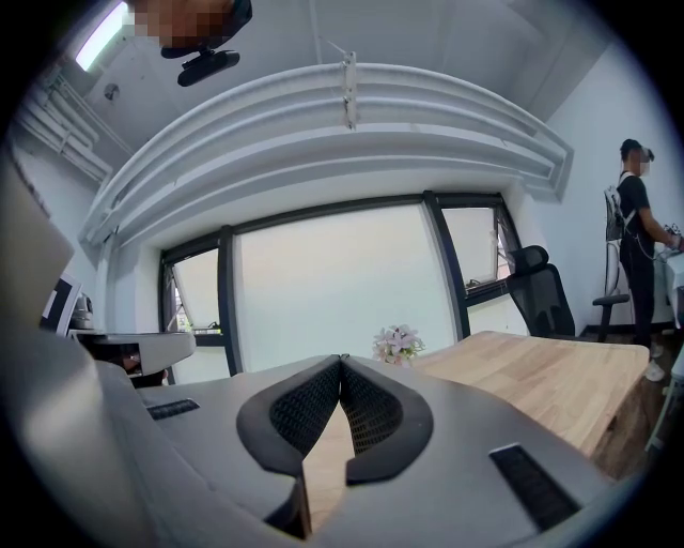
1. What's the range from the camera to the spot at (423, 325), in cm? Answer in JSON.
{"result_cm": 102.8}
2. Who's farther from the camera here, the spot at (244, 280) or the spot at (233, 358)? Answer in JSON.
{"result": "spot at (244, 280)"}
3. From the camera's point of view, which is nearer: the spot at (291, 188) or the spot at (407, 292)? Answer in JSON.
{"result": "spot at (291, 188)"}
